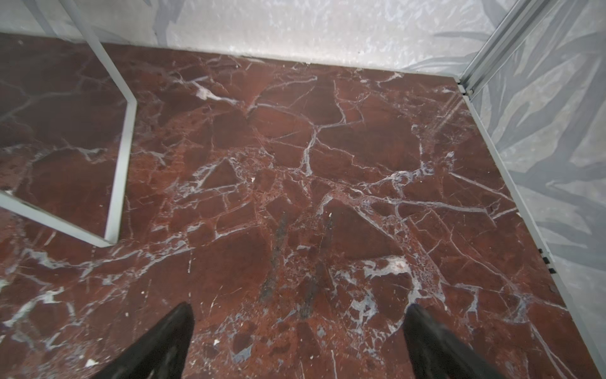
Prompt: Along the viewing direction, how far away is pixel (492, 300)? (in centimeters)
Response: 22.0 cm

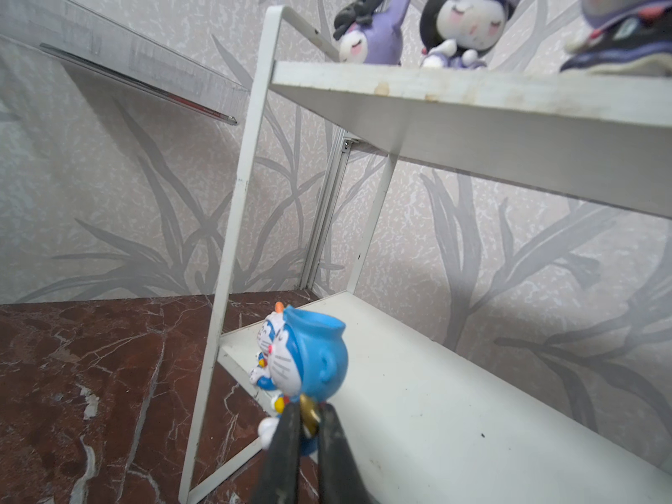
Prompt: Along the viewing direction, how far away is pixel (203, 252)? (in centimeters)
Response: 60.3 cm

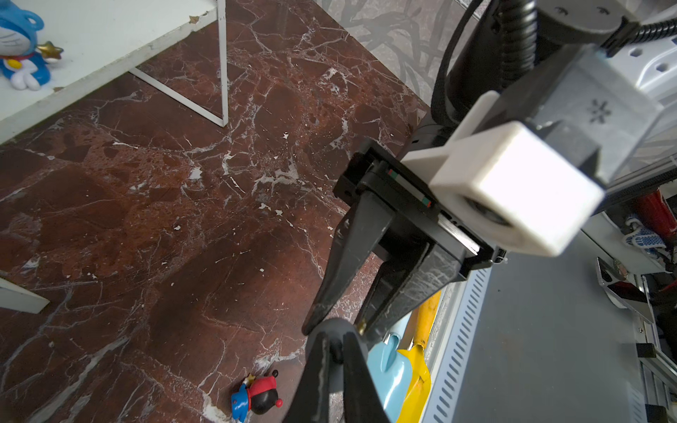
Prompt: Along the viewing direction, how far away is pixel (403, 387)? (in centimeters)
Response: 28.5 cm

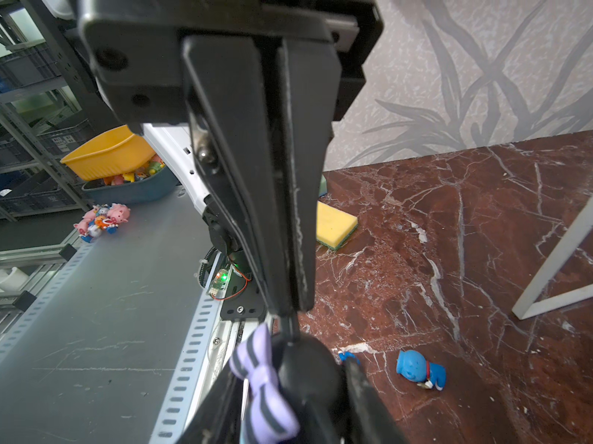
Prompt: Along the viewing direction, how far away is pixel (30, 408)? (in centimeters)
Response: 33.6 cm

